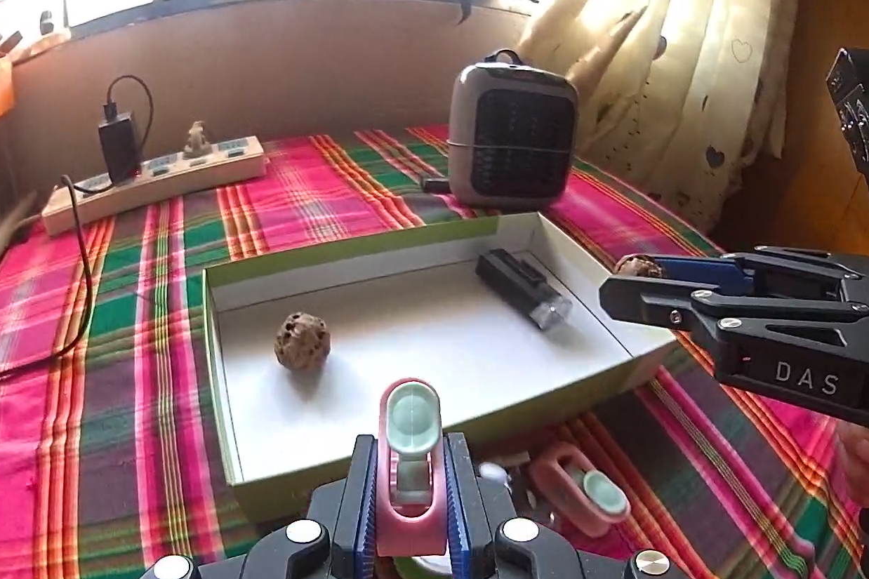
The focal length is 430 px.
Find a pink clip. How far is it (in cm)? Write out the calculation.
Position in the image: (409, 437)
Edges: (377, 467), (443, 467)
Size in pixels = 443 − 377 = 66 px
True size ≈ 1.7 cm
Distance = focal length × true size / size in pixels = 430 × 1.7 / 66 = 11.1 cm
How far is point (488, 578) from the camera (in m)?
0.069
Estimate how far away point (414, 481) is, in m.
0.102
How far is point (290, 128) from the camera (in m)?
0.552
